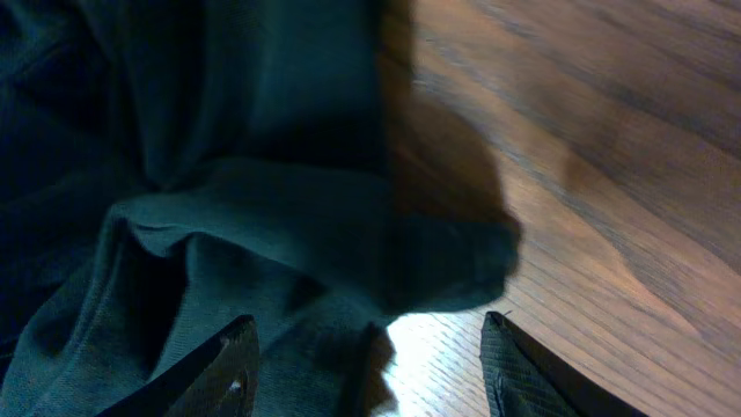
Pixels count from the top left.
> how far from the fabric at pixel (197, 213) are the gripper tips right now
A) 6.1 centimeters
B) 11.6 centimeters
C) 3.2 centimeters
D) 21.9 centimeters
A
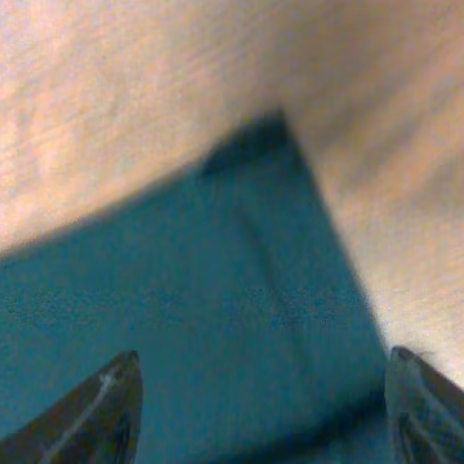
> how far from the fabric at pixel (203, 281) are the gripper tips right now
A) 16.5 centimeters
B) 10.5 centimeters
B
